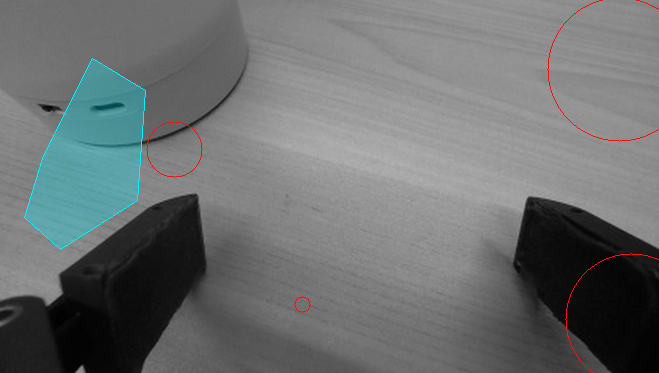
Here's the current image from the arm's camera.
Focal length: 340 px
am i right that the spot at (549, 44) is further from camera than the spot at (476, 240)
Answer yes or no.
yes
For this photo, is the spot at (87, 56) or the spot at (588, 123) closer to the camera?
the spot at (87, 56)
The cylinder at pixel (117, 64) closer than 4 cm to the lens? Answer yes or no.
no
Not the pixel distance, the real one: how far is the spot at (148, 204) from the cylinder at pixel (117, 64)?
4.2 cm
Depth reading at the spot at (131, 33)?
8.7 cm
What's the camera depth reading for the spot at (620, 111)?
12.6 cm
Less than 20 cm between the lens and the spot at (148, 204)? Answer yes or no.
yes
